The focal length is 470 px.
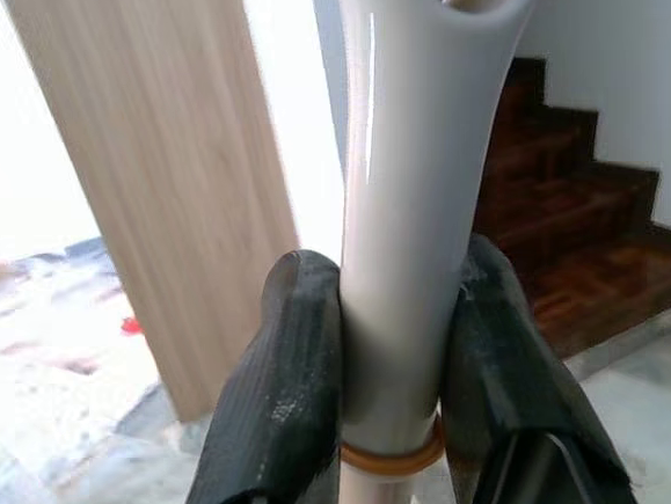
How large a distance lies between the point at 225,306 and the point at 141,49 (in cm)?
58.2

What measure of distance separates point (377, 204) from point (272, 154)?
1.005 m

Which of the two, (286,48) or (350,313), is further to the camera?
(286,48)

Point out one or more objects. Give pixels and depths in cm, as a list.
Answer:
- broom handle (401,255): 6.9 cm

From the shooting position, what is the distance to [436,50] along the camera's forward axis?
5.8 cm

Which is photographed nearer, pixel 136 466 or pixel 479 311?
pixel 479 311

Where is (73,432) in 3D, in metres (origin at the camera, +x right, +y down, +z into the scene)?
(-0.672, 0.466, 1.227)

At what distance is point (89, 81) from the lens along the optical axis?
88.8 cm

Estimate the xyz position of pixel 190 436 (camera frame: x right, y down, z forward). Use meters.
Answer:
(-0.357, 0.457, 1.171)

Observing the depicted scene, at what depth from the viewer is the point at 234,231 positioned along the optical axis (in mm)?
1081

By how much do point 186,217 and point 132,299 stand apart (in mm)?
224

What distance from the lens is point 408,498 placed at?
10.3 cm

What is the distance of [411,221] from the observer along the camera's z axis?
67 millimetres

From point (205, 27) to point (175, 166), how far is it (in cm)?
27.8

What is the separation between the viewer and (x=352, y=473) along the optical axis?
95 millimetres

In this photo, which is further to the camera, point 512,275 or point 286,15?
point 286,15

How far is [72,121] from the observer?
2.955 ft

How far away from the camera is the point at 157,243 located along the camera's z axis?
1033 mm
